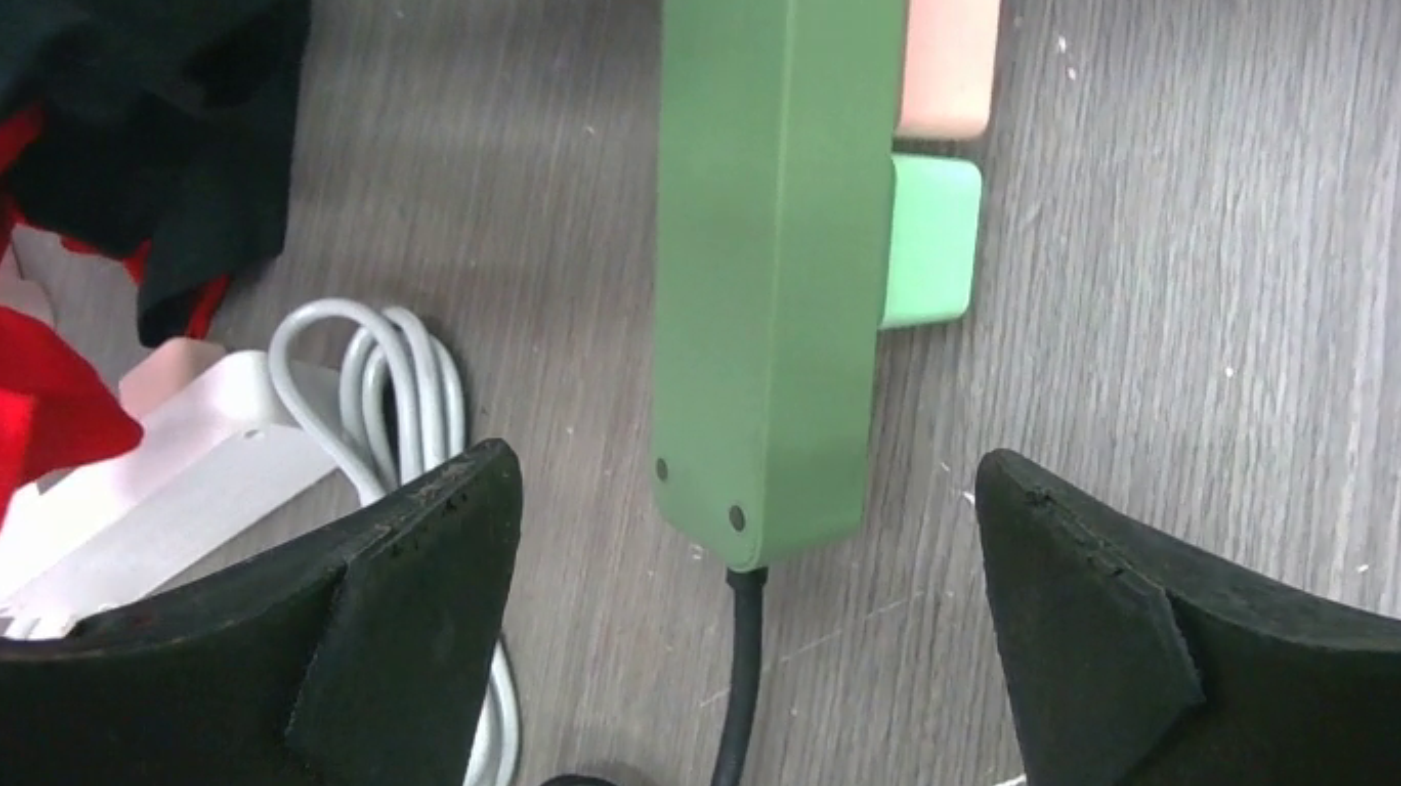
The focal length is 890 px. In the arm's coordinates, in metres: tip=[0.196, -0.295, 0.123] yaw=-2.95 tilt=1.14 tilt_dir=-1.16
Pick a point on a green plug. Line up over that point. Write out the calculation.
Green plug: pixel (932, 238)
Going straight down, the gripper lands at: (822, 483)
Gap right in the picture: about 0.018 m
Gap up in the picture: about 0.059 m
Picture right, in the arm's axes = (cos(yaw), sin(yaw)) = (cos(-2.95), sin(-2.95)) = (-0.982, -0.190)
Picture up, in the arm's axes = (-sin(yaw), cos(yaw)) = (0.190, -0.982)
Move = gap right * picture right + gap up * picture up = 0.018 * (-0.982, -0.190) + 0.059 * (0.190, -0.982) = (-0.006, -0.061) m
New position = tip + move = (0.196, -0.295) + (-0.006, -0.061) = (0.190, -0.356) m
Distance to move = sqrt((-0.006)^2 + (-0.061)^2) = 0.061 m
Lined up before the move (within 0.02 m)? 0.061 >= 0.02, so no
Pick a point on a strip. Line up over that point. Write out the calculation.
Strip: pixel (775, 213)
Going straight down, the gripper lands at: (822, 483)
Gap right in the picture: about 0.004 m
Gap up in the picture: about 0.046 m
Picture right, in the arm's axes = (cos(yaw), sin(yaw)) = (cos(-2.95), sin(-2.95)) = (-0.982, -0.190)
Picture up, in the arm's axes = (-sin(yaw), cos(yaw)) = (0.190, -0.982)
Move = gap right * picture right + gap up * picture up = 0.004 * (-0.982, -0.190) + 0.046 * (0.190, -0.982) = (0.005, -0.046) m
New position = tip + move = (0.196, -0.295) + (0.005, -0.046) = (0.201, -0.341) m
Distance to move = sqrt(0.005^2 + (-0.046)^2) = 0.046 m
Lined up before the move (within 0.02 m)? 0.046 >= 0.02, so no
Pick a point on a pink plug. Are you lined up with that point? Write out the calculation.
Pink plug: pixel (951, 48)
Going straight down, the gripper lands at: (822, 483)
Gap right in the picture: about 0.030 m
Gap up in the picture: about 0.095 m
Picture right, in the arm's axes = (cos(yaw), sin(yaw)) = (cos(-2.95), sin(-2.95)) = (-0.982, -0.190)
Picture up, in the arm's axes = (-sin(yaw), cos(yaw)) = (0.190, -0.982)
Move = gap right * picture right + gap up * picture up = 0.030 * (-0.982, -0.190) + 0.095 * (0.190, -0.982) = (-0.011, -0.099) m
New position = tip + move = (0.196, -0.295) + (-0.011, -0.099) = (0.185, -0.394) m
Distance to move = sqrt((-0.011)^2 + (-0.099)^2) = 0.100 m
Lined up (within 0.02 m)? 0.100 >= 0.02, so no
